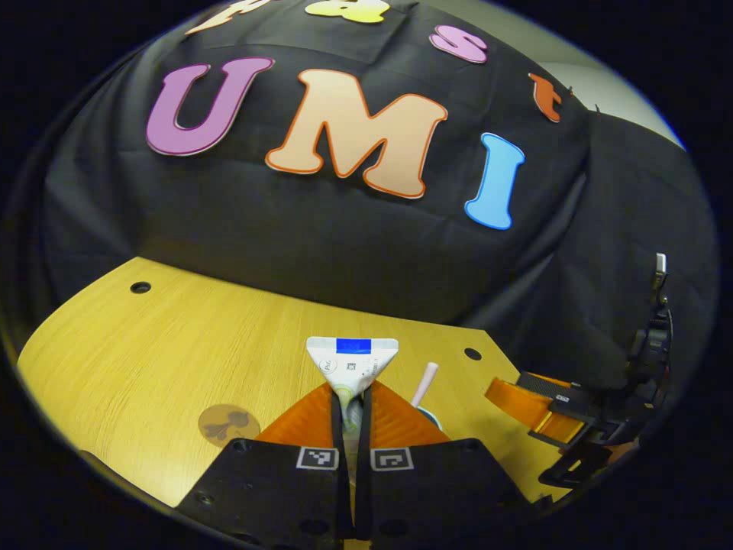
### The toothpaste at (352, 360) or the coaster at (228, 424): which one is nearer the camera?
toothpaste

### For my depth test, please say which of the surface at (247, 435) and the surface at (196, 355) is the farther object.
surface at (196, 355)

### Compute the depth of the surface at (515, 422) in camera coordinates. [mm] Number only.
338

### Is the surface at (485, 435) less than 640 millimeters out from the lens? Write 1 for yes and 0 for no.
1

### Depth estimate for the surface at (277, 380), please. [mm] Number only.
327

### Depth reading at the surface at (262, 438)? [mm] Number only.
71

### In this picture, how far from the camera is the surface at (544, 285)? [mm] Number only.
681

